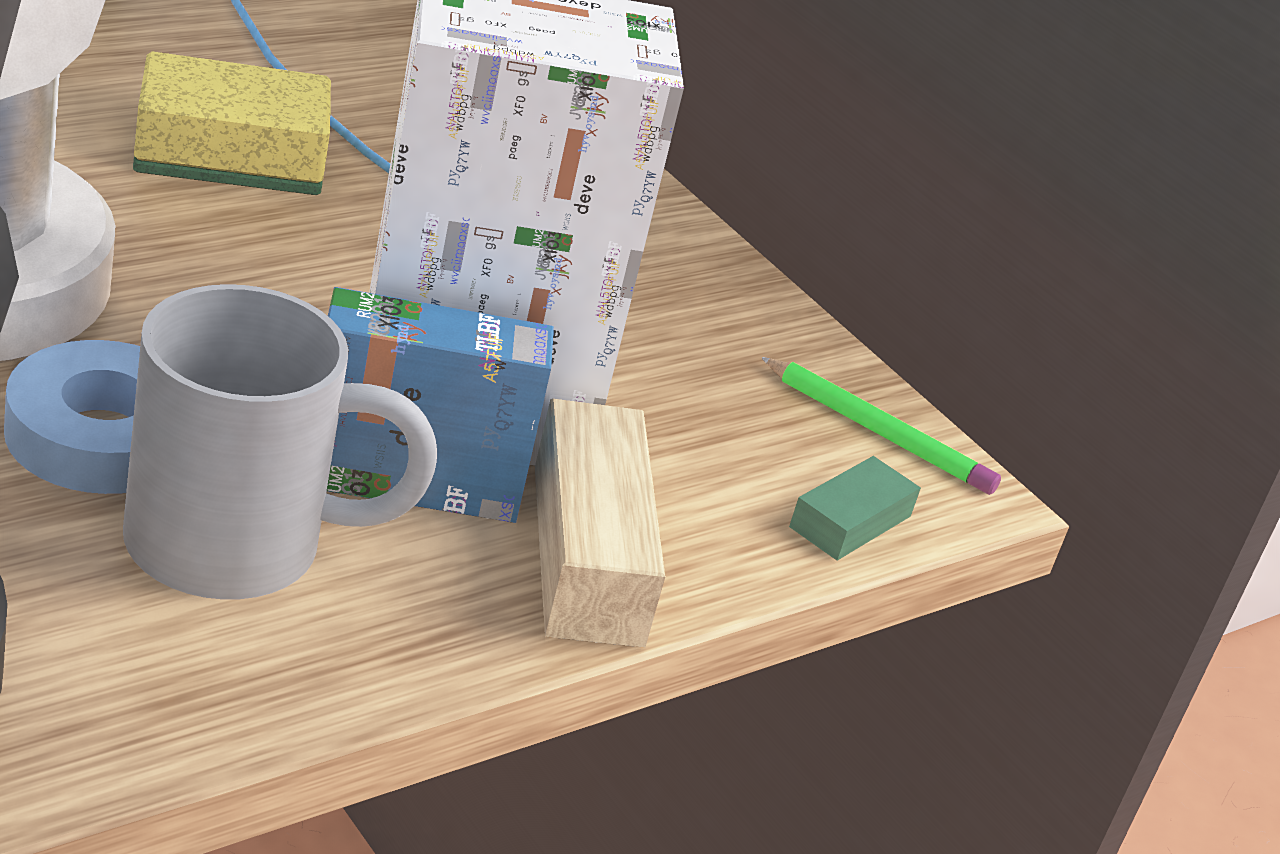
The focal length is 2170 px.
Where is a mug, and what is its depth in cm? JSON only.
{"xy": [248, 457], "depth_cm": 72.9}
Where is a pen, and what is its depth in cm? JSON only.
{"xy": [886, 425], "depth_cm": 93.0}
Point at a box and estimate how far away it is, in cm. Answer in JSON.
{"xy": [457, 392], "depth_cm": 79.8}
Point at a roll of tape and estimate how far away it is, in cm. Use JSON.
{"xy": [57, 420], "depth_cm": 79.5}
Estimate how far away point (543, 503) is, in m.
0.828
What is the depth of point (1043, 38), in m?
1.040
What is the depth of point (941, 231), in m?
1.122
